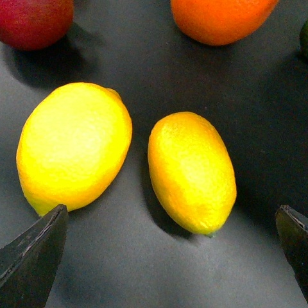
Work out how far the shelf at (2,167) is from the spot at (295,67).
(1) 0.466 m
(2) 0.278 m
2
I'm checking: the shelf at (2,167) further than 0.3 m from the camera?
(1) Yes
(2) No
2
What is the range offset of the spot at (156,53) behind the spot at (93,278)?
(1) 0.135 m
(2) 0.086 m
2
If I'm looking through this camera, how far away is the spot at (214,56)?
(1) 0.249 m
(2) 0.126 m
1
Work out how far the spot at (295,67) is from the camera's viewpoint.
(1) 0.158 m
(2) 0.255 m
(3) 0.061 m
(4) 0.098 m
2
